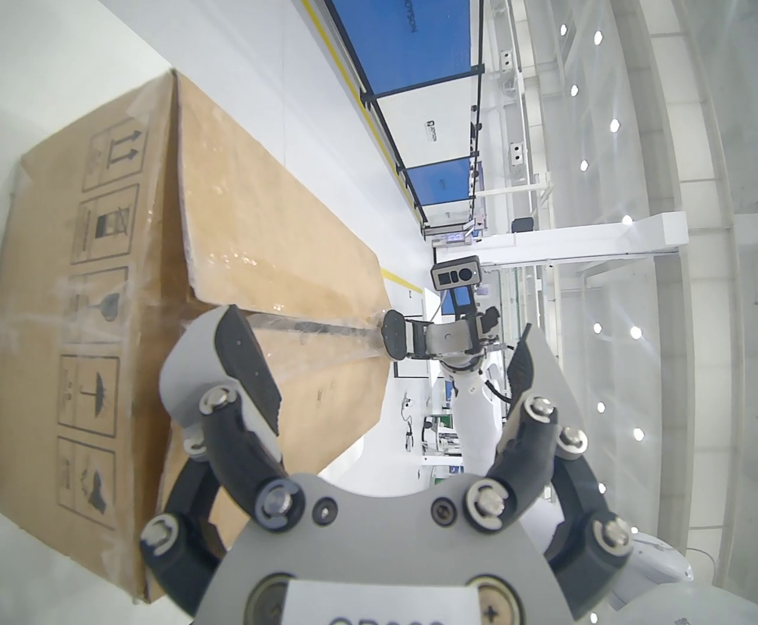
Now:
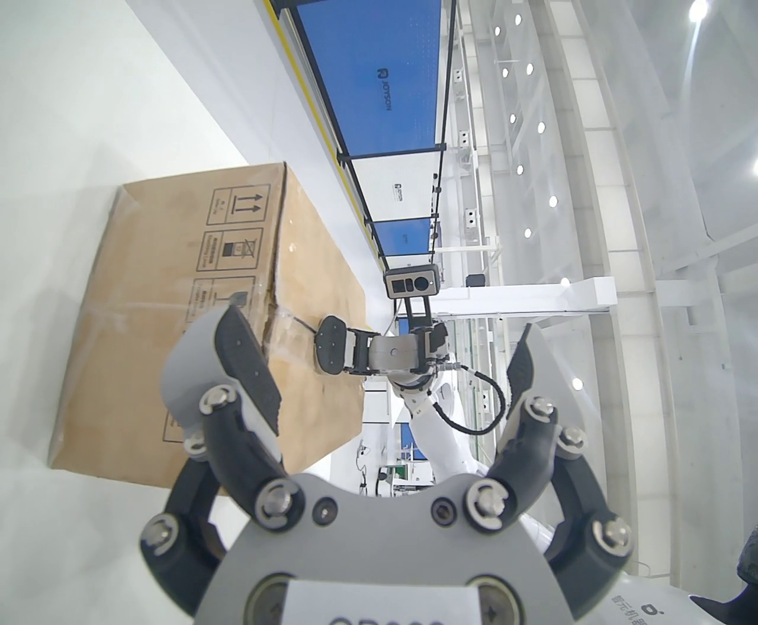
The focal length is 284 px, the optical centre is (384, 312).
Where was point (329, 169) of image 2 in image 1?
[353, 114]
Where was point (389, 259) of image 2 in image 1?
[427, 209]
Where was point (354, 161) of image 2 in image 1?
[380, 100]
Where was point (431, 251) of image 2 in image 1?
[472, 195]
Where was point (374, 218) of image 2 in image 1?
[407, 164]
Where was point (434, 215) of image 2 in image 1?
[474, 154]
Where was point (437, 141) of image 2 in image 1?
[473, 62]
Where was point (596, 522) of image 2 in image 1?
on the gripper
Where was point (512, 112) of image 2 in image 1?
[562, 22]
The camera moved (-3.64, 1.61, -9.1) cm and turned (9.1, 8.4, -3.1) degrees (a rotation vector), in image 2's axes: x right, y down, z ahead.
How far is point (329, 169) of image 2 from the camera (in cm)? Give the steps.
In image 1: (353, 114)
Lens distortion: small
With the camera's turn undone = (353, 114) rotated by (-9.1, -8.4, 3.1) degrees = (324, 169)
Parallax in x = 324 − 329 = -5 px, too small to triangulate
Estimated depth ≈ 275.4 cm
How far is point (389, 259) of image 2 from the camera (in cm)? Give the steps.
In image 1: (427, 209)
Lens distortion: small
With the camera's turn undone = (427, 209) rotated by (-9.1, -8.4, 3.1) degrees = (388, 260)
Parallax in x = 388 − 389 = -1 px, too small to triangulate
Estimated depth ≈ 553.3 cm
